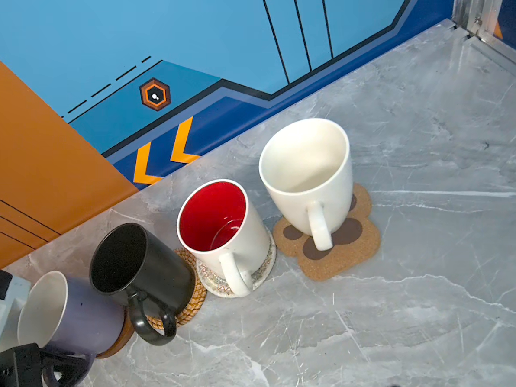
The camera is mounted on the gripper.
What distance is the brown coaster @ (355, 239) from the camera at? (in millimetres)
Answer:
315
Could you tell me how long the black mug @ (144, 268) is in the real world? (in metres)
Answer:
0.121
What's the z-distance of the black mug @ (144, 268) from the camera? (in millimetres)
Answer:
300
